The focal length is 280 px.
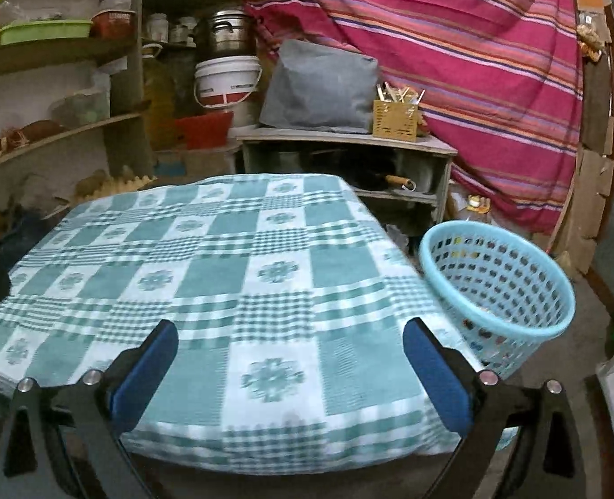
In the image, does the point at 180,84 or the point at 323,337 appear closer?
the point at 323,337

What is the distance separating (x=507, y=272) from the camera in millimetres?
389

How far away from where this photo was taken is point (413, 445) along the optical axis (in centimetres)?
17.8

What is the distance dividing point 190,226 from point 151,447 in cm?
36.2

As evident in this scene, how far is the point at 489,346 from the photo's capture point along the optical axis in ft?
0.803

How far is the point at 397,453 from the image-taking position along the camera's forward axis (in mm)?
181

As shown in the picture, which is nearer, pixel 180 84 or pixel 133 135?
pixel 133 135

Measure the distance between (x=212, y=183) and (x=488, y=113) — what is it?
123.0cm

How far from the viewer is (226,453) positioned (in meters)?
0.168

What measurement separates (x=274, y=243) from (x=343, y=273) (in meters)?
0.118

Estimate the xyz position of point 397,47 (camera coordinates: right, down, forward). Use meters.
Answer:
(0.411, -0.866, 0.910)

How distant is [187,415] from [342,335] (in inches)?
6.07

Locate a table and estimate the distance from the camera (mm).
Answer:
(199, 268), 341 mm

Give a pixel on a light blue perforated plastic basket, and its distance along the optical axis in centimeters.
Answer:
[507,295], 39.4 centimeters

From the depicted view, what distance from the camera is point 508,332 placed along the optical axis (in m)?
0.209

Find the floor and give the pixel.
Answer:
(574, 348)

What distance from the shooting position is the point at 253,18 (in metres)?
0.878

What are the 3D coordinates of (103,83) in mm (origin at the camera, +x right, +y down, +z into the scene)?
(-767, -631, 688)

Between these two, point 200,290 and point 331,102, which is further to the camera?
point 331,102

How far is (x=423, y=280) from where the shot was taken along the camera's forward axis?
12.44 inches
